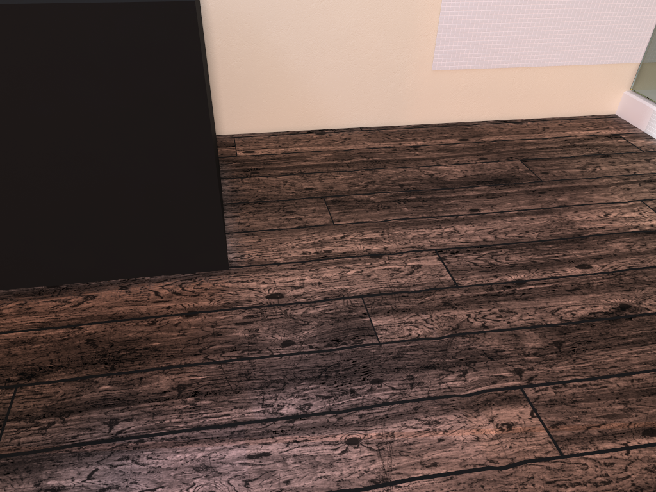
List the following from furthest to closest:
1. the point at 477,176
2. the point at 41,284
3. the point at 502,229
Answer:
1. the point at 477,176
2. the point at 502,229
3. the point at 41,284

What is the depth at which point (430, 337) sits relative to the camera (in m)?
1.55

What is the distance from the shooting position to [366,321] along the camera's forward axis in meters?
1.60

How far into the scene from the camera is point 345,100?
265 cm

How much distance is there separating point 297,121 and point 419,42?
2.15 ft

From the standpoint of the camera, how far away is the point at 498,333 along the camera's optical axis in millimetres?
1567

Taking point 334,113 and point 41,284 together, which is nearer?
point 41,284

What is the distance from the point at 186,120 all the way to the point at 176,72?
0.40 ft

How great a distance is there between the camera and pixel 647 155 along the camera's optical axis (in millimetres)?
2543

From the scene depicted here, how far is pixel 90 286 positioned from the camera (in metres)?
1.70

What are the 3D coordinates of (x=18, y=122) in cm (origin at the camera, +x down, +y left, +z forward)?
(-35, 74, 136)

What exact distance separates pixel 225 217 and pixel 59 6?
92cm

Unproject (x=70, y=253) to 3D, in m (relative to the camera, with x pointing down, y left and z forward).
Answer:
(-0.04, 0.74, 1.63)

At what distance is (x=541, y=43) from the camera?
265 cm

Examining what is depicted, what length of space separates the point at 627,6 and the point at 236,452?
2630 mm

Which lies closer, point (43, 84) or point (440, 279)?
point (43, 84)

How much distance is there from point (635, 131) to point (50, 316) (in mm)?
2692

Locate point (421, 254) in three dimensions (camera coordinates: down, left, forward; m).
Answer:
(-0.05, -0.31, 1.87)

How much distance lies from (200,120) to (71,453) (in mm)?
839

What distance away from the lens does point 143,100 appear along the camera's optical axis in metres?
1.39

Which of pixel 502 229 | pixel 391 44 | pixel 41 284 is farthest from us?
pixel 391 44

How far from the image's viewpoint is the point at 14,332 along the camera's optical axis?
1534mm
